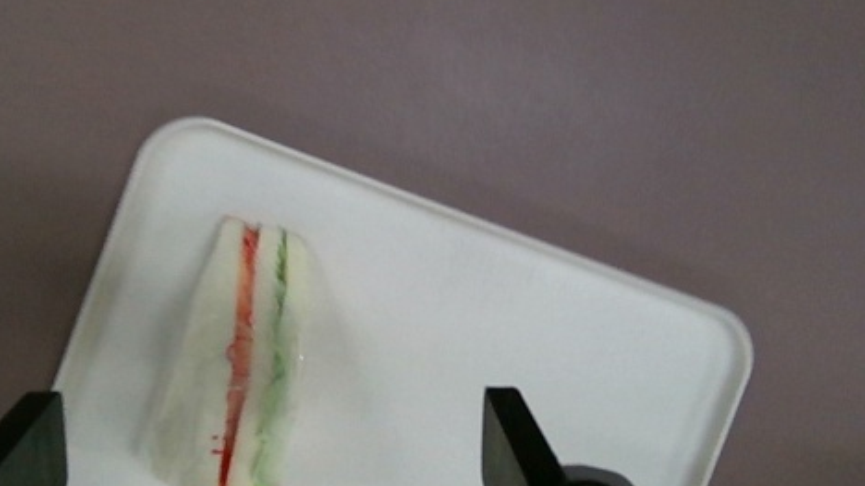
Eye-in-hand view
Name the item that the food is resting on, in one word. Tray
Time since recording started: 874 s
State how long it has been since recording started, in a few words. 874 seconds
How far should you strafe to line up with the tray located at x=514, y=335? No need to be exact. 10 centimetres right
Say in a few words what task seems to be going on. Picking or placing a sandwich
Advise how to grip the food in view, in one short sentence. Grip it gently from both sides so the soft bread and filling aren't squashed.
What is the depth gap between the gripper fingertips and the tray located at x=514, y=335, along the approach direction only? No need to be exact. About 24 centimetres
